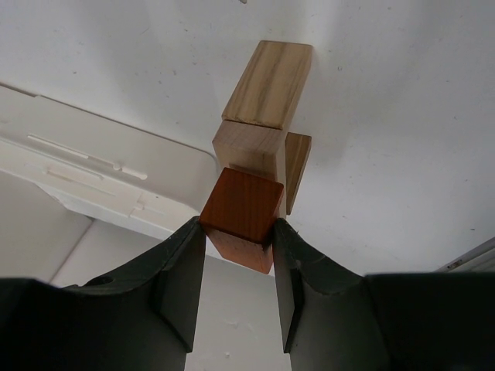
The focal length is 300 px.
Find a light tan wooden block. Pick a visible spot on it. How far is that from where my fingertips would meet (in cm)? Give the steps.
Where the fingertips would meet: at (237, 222), depth ≈ 14.9 cm
Light tan wooden block: at (268, 89), depth ≈ 14.4 cm
Forward = object depth − fingertip depth = 14.4 − 14.9 = -0.5 cm
Right of the fingertips ≈ 1.5 cm
Down from the fingertips ≈ -6.4 cm
Total distance = √(forward² + right² + down²) = √((-0.5)² + 1.5² + (-6.4)²) = 6.6 cm
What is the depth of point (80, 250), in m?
0.765
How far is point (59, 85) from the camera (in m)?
0.272
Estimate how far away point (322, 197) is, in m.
0.286
